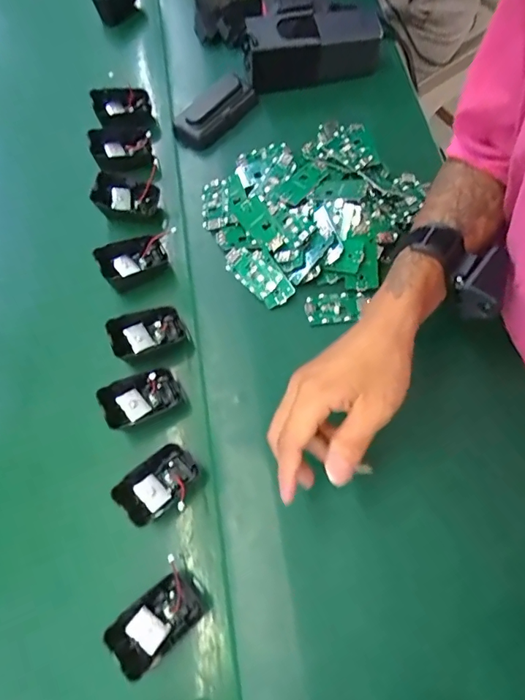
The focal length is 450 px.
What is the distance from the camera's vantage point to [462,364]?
418 millimetres

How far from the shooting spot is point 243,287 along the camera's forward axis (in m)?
0.471

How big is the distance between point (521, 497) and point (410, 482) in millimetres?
91

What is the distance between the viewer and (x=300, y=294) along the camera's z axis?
0.455 meters

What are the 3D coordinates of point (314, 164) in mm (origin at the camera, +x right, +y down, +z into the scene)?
(58, -206, 501)

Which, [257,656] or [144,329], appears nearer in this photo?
[257,656]

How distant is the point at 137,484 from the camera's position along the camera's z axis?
1.285 ft

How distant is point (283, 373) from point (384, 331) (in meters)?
0.138

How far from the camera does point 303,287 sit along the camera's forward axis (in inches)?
17.94

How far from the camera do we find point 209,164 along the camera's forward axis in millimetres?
545

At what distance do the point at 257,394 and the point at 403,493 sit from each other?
160mm

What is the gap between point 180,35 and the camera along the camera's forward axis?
630mm

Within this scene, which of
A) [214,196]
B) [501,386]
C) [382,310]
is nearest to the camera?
[382,310]

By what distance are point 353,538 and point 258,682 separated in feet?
0.439

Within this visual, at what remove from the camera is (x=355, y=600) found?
384mm

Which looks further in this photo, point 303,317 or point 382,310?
point 303,317

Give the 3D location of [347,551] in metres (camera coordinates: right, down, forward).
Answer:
(0.075, 0.178, 0.401)

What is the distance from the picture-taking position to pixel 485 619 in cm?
35.8

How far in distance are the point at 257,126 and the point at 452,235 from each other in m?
0.316

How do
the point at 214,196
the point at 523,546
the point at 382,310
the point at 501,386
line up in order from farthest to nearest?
the point at 214,196 → the point at 501,386 → the point at 523,546 → the point at 382,310

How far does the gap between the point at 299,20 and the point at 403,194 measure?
27.8 centimetres

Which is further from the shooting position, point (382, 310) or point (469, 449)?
point (469, 449)

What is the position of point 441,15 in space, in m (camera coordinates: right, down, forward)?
(0.309, -0.578, 0.783)
